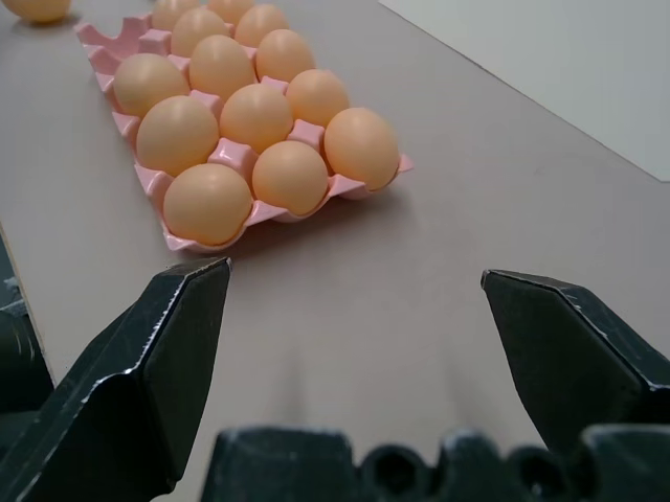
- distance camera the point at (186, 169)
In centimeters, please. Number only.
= 19.9
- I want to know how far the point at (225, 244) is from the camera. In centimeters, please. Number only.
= 19.5
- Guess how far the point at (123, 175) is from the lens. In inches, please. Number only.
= 10.0
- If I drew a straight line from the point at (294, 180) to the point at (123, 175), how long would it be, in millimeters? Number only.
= 126
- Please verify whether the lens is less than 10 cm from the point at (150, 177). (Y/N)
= N
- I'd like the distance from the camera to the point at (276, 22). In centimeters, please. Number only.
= 29.8
